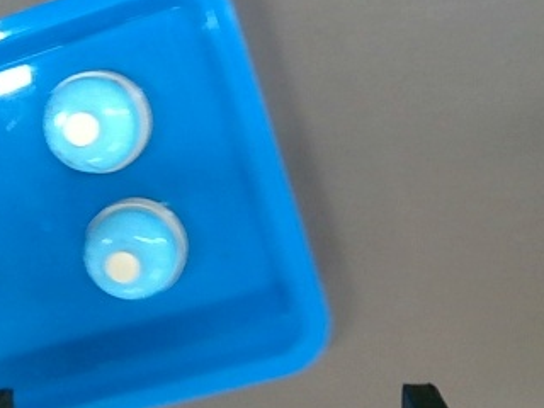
Could you estimate how far the tray near <291, 259> is from the camera (cm)? Round it.
40 centimetres
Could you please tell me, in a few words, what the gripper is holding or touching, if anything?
Nothing that can be seen
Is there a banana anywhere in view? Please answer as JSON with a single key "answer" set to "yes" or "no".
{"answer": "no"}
Give the horizontal offset in the image from the fingertips to the tray near <291, 259>. [cm] Round it.
4 centimetres to the right
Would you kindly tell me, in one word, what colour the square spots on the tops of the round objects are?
Round
